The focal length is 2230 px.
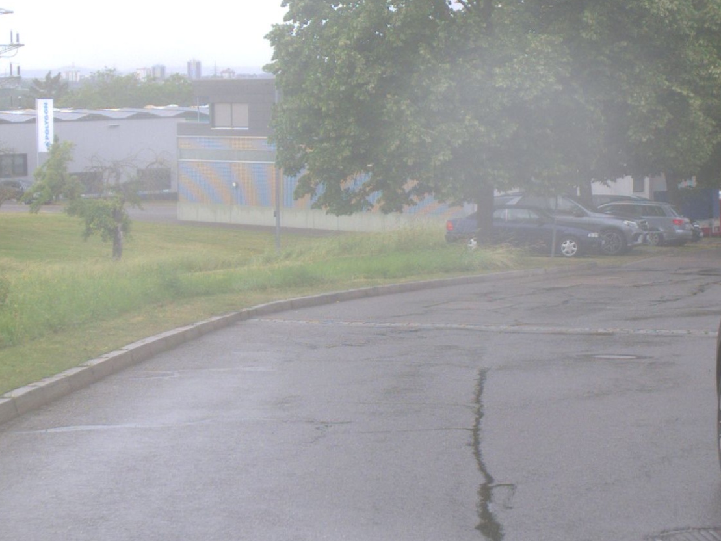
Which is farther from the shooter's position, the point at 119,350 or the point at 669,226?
the point at 669,226

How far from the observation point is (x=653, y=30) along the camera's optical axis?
48.4 meters

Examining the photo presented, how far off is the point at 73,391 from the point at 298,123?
33869 mm

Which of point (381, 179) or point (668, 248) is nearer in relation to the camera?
point (381, 179)

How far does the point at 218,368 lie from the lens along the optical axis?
67.0ft

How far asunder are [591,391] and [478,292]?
16780 mm

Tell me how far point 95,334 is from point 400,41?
27938mm

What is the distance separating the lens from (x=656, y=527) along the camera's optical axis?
1101 cm

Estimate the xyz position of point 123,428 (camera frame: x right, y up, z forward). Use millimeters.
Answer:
(-1617, -1077, 15205)

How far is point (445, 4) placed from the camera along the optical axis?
48.3m

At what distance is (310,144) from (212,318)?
928 inches

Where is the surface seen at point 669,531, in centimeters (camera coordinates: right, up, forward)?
(150, -126, 1090)

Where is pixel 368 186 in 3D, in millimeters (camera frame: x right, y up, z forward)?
(170, 1792, 48035)

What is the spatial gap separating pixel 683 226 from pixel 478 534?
58.8m

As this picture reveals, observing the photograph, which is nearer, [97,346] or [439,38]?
[97,346]

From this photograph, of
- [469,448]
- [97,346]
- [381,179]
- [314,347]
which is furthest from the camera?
[381,179]

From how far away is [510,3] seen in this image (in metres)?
50.2

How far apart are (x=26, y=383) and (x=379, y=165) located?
30.6 m

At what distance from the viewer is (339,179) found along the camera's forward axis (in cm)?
4745

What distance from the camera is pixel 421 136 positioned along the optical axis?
152 ft

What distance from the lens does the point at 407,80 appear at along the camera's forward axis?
157ft

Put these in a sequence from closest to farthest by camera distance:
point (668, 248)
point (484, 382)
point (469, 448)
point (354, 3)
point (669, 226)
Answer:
point (469, 448) → point (484, 382) → point (354, 3) → point (668, 248) → point (669, 226)

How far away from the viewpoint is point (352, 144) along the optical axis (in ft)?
157
